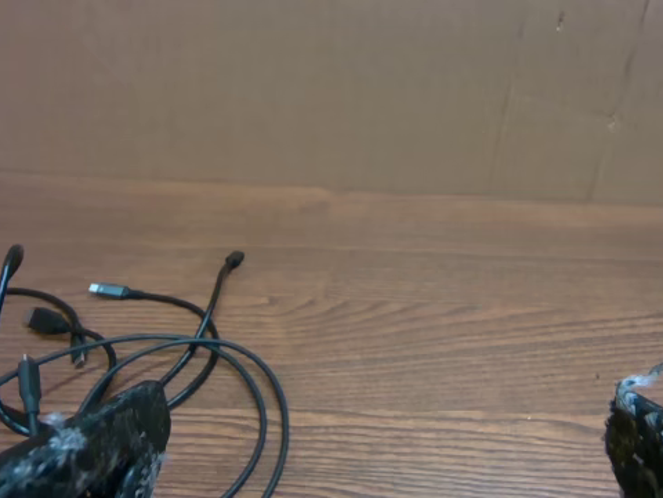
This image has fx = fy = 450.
Q1. sideways move needed to align with the smaller dark connector near <29, 372> (cm)?
A1. left by 20.8 centimeters

Q2. Please estimate how far the smaller dark connector near <29, 372> lies ahead of the gripper tips along its pointing axis. Report lengths in cm.
A2. 12.5 centimeters

